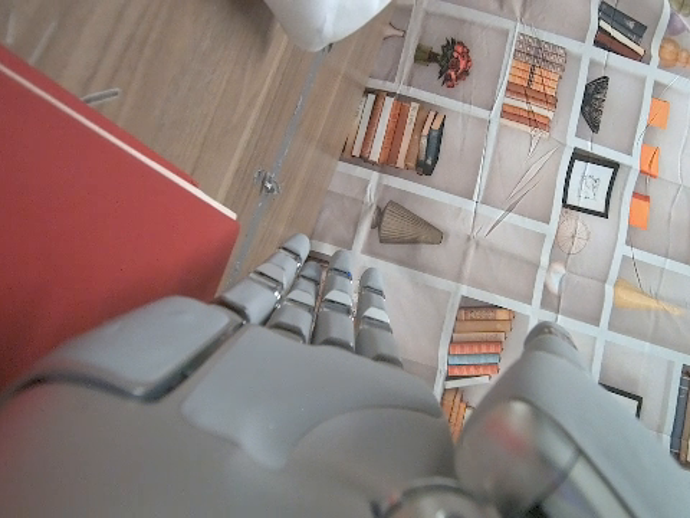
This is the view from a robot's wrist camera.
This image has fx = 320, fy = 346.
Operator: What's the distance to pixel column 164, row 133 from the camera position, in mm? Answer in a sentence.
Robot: Along the camera's viewing axis, pixel column 164, row 133 is 178mm out.
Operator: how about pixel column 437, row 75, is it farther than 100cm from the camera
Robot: no
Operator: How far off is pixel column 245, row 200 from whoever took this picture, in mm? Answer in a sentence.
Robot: In this image, the depth of pixel column 245, row 200 is roughly 291mm.
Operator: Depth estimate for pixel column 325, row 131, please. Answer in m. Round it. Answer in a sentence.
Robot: The estimated depth of pixel column 325, row 131 from the camera is 0.46m.
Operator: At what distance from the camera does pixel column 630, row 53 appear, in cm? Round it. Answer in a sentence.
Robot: The z-distance from the camera to pixel column 630, row 53 is 60cm.
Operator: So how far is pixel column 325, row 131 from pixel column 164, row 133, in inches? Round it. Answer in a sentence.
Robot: The vector from pixel column 325, row 131 to pixel column 164, row 133 has a length of 12in.
